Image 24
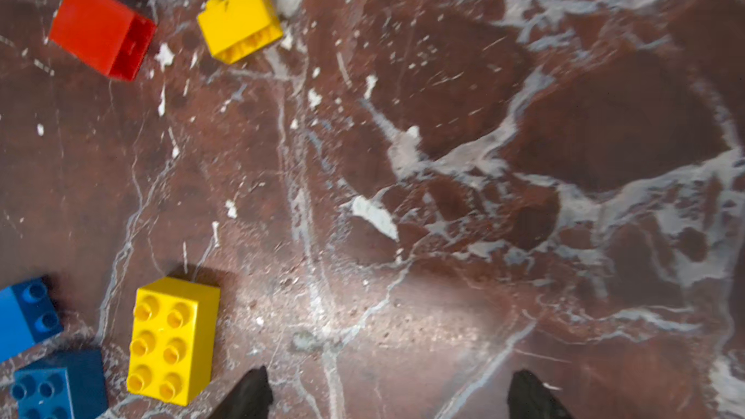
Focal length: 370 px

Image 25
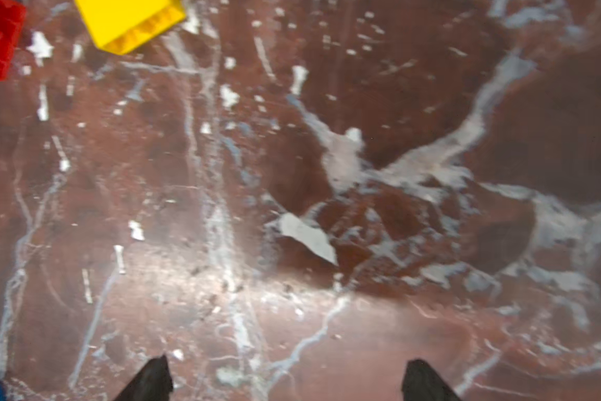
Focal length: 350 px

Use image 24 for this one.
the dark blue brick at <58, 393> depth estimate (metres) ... 0.183
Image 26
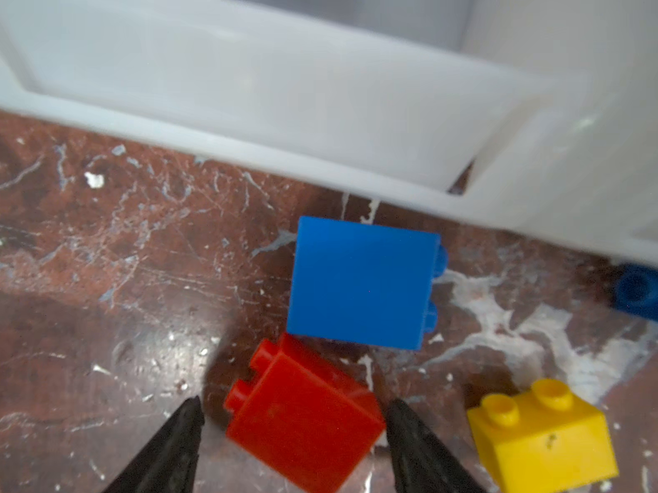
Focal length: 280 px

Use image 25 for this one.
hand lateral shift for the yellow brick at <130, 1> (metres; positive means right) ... -0.052
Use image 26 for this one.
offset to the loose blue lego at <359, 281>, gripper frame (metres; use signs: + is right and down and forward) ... +0.020, -0.045, +0.004
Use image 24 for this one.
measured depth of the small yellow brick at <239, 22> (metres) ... 0.168
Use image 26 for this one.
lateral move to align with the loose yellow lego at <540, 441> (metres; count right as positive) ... +0.073
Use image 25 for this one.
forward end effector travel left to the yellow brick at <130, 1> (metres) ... 0.075
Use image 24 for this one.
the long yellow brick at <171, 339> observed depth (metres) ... 0.175
